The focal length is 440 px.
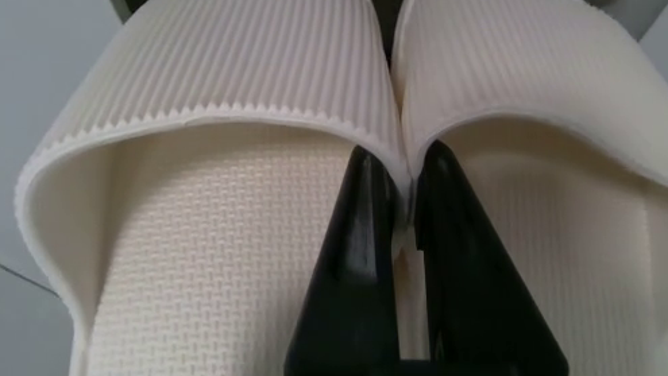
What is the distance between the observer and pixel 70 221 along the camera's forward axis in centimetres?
13.1

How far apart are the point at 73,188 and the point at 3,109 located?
210mm

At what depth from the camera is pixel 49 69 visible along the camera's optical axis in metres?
0.255

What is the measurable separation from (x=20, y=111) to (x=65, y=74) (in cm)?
5.3

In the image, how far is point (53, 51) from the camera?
244mm

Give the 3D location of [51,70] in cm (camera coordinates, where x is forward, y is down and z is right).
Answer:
(25.6, -6.5, -15.6)

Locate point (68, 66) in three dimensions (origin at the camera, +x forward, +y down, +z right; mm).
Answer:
(253, -67, -146)

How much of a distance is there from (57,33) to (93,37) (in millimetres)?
18

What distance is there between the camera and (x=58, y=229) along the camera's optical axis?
0.127 metres

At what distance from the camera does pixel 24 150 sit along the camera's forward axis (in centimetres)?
32.4

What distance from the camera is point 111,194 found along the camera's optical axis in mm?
143

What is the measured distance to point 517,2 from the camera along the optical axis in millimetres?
145

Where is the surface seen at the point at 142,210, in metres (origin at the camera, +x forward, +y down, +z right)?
(0.138, 0.007, -0.057)

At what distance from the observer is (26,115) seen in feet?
0.954

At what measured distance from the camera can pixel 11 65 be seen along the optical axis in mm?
254
